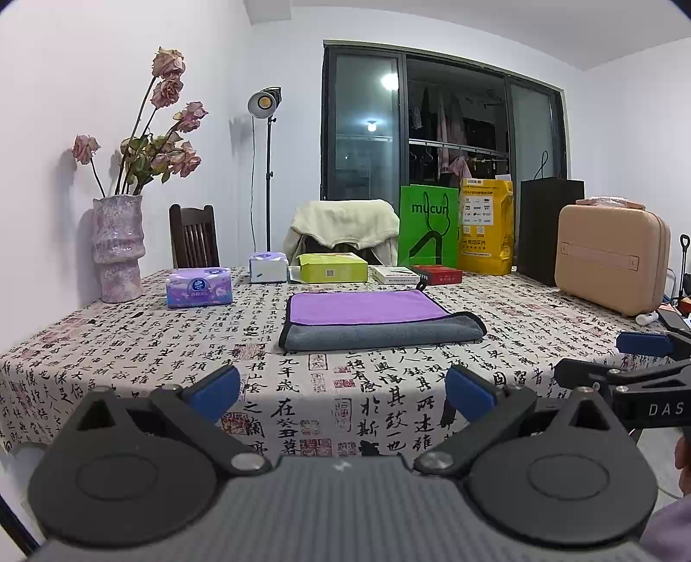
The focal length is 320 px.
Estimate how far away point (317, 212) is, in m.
1.721
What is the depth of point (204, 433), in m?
0.067
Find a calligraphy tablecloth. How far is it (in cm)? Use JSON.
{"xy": [172, 345], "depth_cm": 40.6}
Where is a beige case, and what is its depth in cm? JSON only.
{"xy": [613, 263], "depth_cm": 52.2}
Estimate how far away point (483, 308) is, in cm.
60.5
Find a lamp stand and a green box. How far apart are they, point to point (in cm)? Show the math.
Lamp stand: at (268, 173), depth ≈ 197.2 cm
Green box: at (332, 267), depth ≈ 80.8 cm
Offset across the image ≈ 83.0 cm
Depth offset = 197.2 - 80.8 = 116.4 cm
Total distance = sqrt(offset across the image^2 + depth offset^2) = sqrt(83.0^2 + 116.4^2) = 143.0 cm
